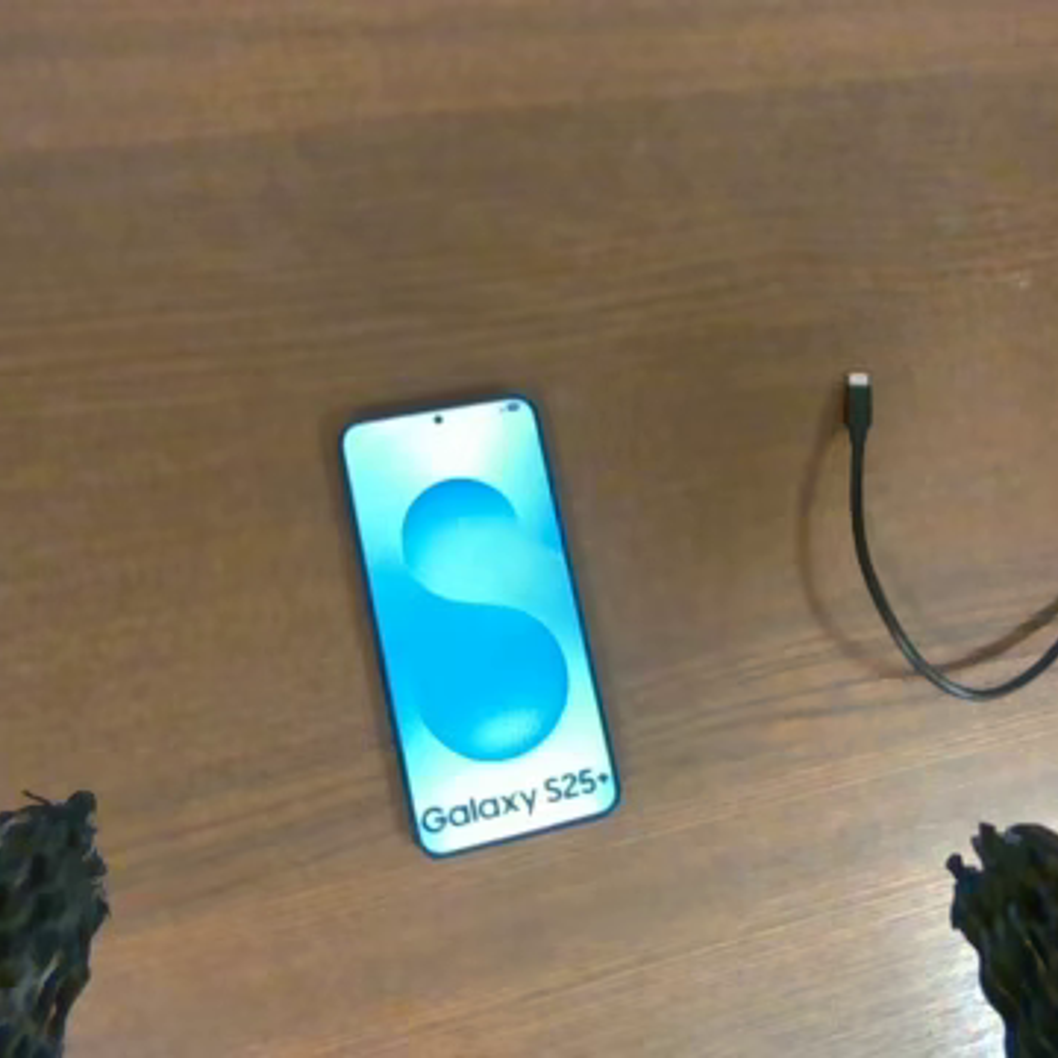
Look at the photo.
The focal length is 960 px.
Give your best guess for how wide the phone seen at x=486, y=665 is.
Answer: 0.07 m
